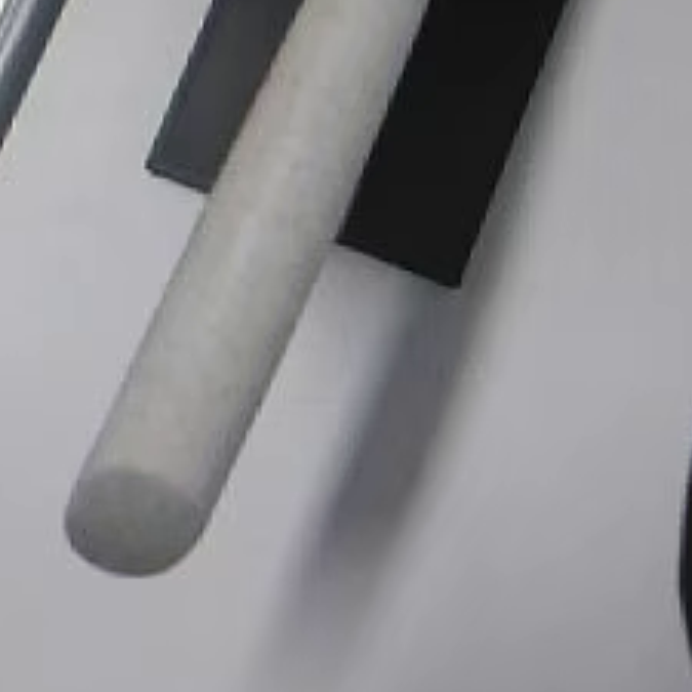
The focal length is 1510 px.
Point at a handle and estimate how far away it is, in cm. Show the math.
Pixel: (232, 302)
Edge pixels: (241, 135), (356, 186)
Size in the image = sqrt((356 - 241)^2 + (186 - 135)^2) = 126 px
Real size ≈ 1.8 cm
Distance = focal length * real size / size in the image = 1510 * 1.8 / 126 = 21.6 cm
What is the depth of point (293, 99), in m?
0.210
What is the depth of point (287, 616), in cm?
34.2
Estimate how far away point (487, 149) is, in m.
0.352
